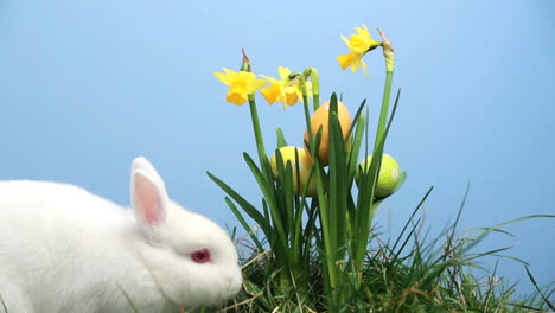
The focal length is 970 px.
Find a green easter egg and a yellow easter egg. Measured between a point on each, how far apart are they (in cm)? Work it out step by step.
Green easter egg: at (383, 177), depth ≈ 87.2 cm
Yellow easter egg: at (325, 128), depth ≈ 84.4 cm
Difference across the image ≈ 6.9 cm
Depth difference = 87.2 − 84.4 = 2.8 cm
Total distance = √(difference across the image² + depth difference²) = √(6.9² + 2.8²) = 7.4 cm
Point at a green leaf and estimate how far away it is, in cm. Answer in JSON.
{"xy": [242, 203], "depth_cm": 89.9}
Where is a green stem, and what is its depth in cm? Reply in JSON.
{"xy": [384, 108], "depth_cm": 84.3}
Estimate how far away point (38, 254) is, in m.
0.776
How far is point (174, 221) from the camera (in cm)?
80.5
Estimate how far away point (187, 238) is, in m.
0.799
